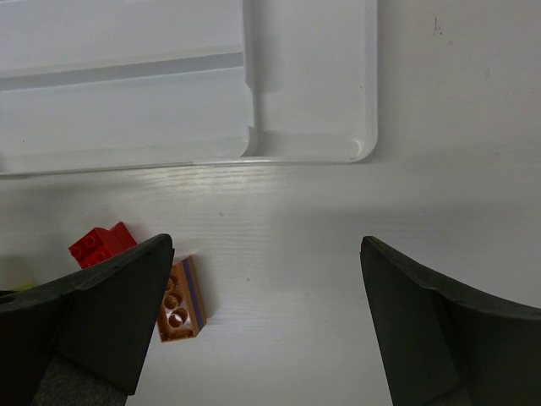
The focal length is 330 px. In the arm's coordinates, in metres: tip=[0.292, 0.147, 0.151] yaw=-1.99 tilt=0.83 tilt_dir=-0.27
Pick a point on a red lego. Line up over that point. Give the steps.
Red lego: pixel (100, 244)
Spot straight below the gripper: (297, 214)
Offset right in the picture ≈ -0.158 m
Offset up in the picture ≈ -0.024 m
Picture right, in the arm's axes = (cos(yaw), sin(yaw)) = (cos(-1.99), sin(-1.99)) = (-0.407, -0.913)
Picture up, in the arm's axes = (-sin(yaw), cos(yaw)) = (0.913, -0.407)
Move = offset right × picture right + offset up × picture up = -0.158 × (-0.407, -0.913) + (-0.024) × (0.913, -0.407) = (0.042, 0.154) m
New position = tip + move = (0.292, 0.147) + (0.042, 0.154) = (0.334, 0.301) m
Distance to move = √(0.042² + 0.154²) = 0.160 m
Lined up before moving (within 0.02 m)? 0.160 ≥ 0.02, so no
